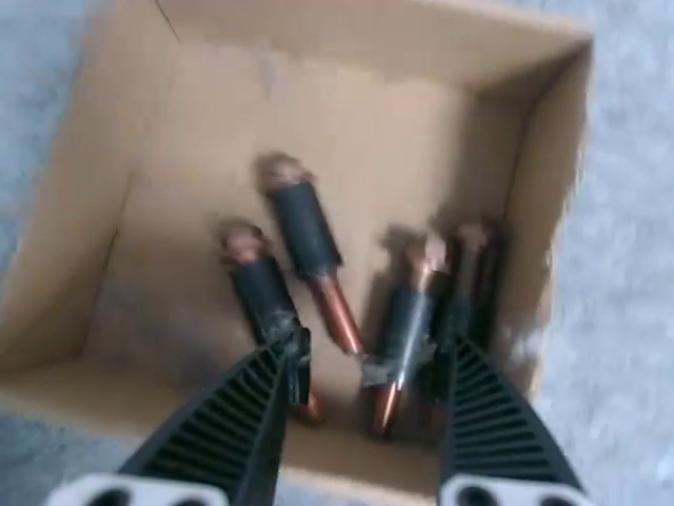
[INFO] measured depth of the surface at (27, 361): 6.1 inches.
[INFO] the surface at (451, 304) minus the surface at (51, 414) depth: 1.5 inches.
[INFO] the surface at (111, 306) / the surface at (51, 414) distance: 2.3 inches.
